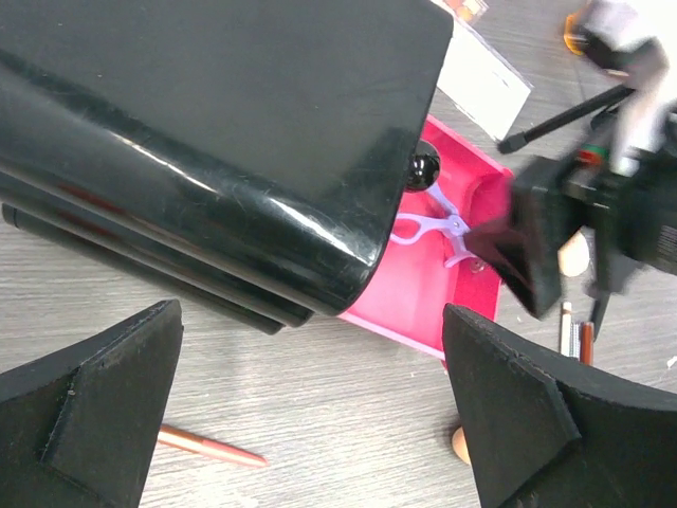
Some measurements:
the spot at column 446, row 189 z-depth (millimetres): 391
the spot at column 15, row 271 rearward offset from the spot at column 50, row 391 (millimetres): 226
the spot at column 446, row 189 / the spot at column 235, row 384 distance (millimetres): 233
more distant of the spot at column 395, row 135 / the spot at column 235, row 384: spot at column 235, row 384
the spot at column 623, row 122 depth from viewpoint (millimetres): 202
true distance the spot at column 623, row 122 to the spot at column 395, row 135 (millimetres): 98
